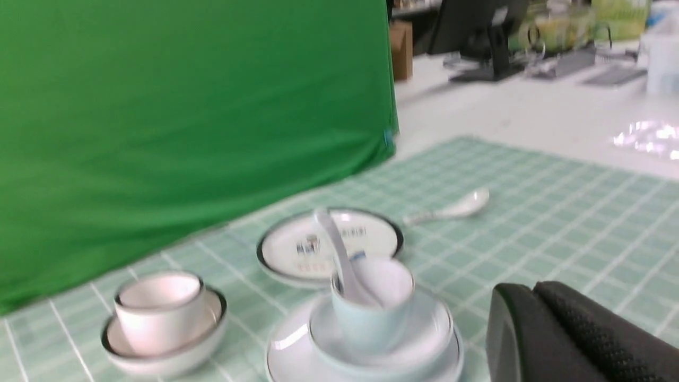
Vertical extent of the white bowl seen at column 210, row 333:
2.1 inches
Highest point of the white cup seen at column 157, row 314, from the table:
3.5 inches
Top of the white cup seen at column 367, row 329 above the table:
3.4 inches
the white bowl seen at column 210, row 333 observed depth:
16.8 inches
